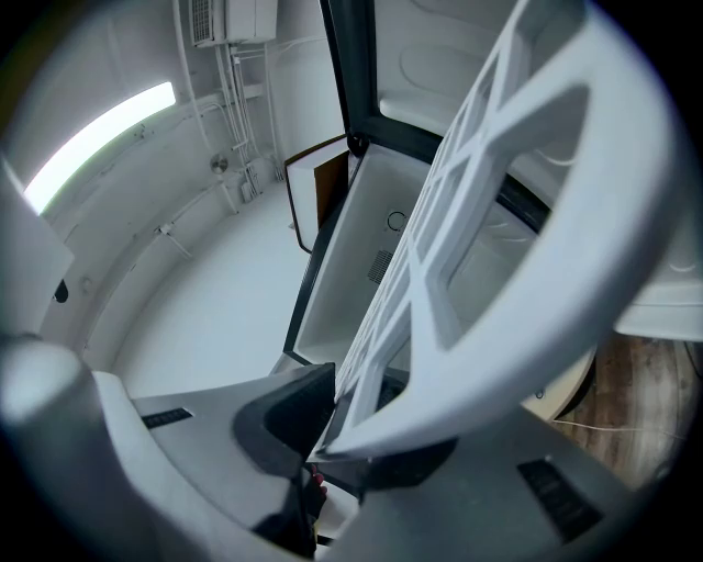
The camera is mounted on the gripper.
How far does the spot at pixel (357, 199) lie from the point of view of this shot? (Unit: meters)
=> approx. 0.212 meters
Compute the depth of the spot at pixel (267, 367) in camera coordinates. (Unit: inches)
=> approx. 41.1 inches
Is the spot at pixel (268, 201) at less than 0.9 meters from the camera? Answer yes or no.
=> no
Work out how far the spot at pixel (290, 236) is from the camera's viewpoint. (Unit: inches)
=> approx. 62.9 inches
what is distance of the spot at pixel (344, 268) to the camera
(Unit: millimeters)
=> approx. 336 millimeters
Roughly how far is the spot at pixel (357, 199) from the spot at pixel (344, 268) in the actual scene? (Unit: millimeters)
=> approx. 152 millimeters
